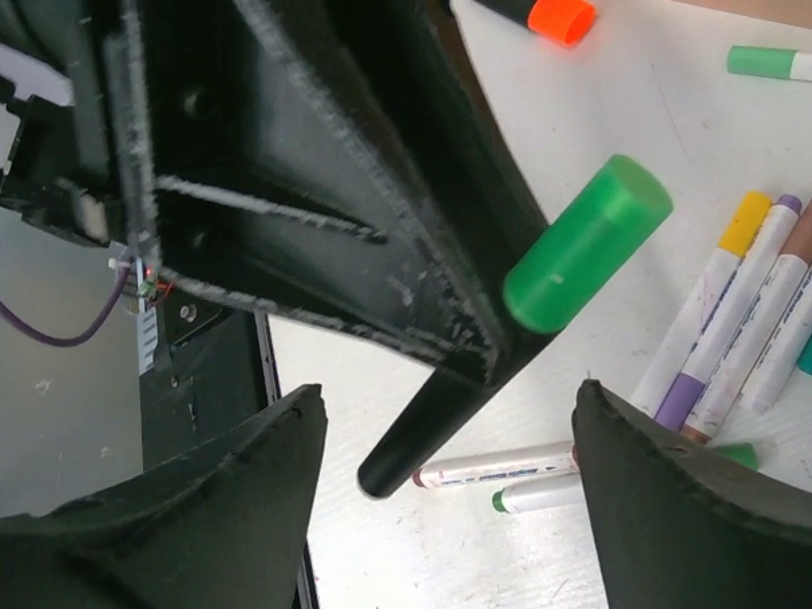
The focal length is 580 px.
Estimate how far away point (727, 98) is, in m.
0.287
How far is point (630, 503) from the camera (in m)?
0.098
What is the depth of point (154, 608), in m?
0.061
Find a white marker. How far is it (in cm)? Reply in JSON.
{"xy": [773, 367], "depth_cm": 24.0}
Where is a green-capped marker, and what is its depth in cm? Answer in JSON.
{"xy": [621, 208], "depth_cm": 10.0}
